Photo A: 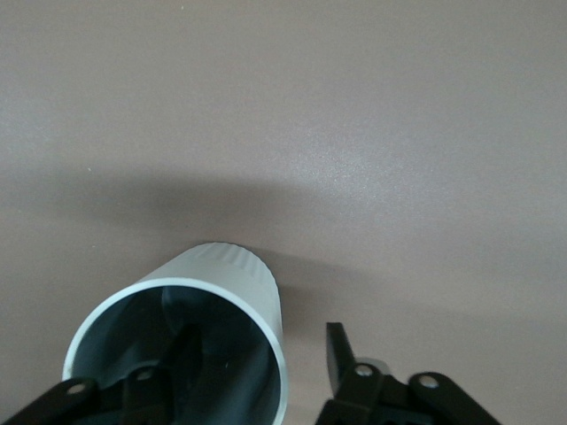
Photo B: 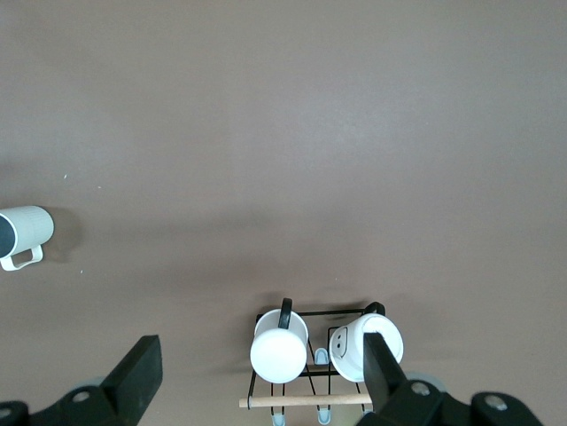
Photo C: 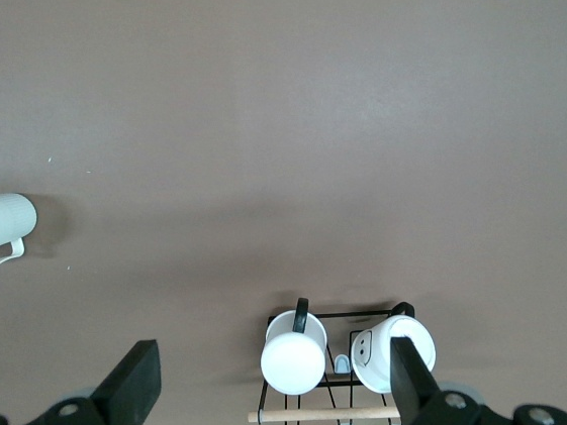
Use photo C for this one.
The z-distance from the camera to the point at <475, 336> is 0.65 metres.
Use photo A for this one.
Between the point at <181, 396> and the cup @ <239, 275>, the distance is 0.05 metres.
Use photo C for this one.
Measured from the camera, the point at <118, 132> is 0.64 metres away.
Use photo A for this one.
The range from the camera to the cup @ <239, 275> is 0.15 metres.
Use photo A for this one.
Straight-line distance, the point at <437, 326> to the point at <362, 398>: 0.14 metres.
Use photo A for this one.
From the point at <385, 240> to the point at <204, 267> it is 0.12 metres.
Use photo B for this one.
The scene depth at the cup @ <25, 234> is 0.58 metres.
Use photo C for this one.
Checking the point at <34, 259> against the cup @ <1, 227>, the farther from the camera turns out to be the point at <34, 259>.
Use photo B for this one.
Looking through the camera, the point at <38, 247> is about 0.64 metres away.
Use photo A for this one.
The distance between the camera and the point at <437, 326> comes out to 0.21 metres.
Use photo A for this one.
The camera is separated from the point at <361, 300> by 0.21 metres.
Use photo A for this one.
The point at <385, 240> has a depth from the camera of 0.21 metres.
